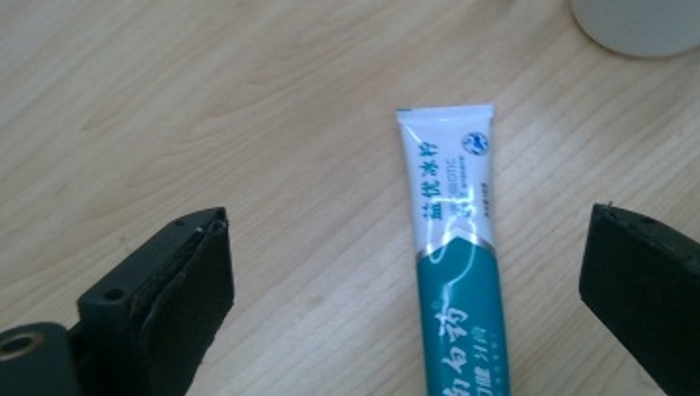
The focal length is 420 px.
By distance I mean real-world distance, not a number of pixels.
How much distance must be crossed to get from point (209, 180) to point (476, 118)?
0.484 feet

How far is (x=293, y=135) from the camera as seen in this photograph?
234 mm

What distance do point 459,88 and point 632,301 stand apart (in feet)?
0.52

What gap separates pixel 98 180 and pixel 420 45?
0.674 feet

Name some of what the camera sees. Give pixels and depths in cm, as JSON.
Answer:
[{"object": "toothpaste tube", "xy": [457, 291], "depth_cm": 17.2}]

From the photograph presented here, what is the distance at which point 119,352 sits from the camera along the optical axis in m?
0.06

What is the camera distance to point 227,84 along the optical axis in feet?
0.83

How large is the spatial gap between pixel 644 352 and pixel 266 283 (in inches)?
6.71

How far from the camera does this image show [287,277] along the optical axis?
21.4 cm

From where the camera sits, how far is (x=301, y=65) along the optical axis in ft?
0.80

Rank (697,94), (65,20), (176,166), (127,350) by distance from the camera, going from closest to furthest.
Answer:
(127,350) < (697,94) < (176,166) < (65,20)

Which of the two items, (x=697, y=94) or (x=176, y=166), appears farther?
(x=176, y=166)

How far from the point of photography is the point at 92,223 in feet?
0.83

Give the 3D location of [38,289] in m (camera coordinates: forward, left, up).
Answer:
(0.250, 0.182, -0.054)

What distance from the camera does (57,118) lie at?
280 mm

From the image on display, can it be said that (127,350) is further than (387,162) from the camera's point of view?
No

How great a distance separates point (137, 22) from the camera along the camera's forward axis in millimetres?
284

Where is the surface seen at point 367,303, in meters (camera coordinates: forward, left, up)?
(0.201, -0.009, -0.050)
